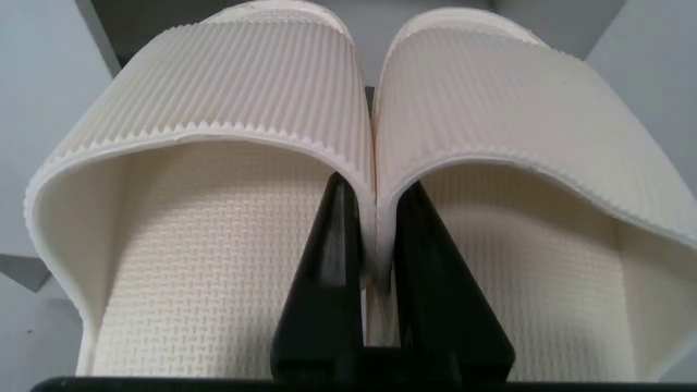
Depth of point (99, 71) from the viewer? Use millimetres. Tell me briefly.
Approximately 212mm.
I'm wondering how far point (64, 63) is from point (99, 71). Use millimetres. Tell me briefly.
I get 17mm.
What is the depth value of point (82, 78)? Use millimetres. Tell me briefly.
About 214mm from the camera.
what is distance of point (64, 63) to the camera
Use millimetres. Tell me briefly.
Maybe 205mm.
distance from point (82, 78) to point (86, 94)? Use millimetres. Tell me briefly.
They're about 11mm apart.
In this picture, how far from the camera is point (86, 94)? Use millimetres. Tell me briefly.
Approximately 222mm.
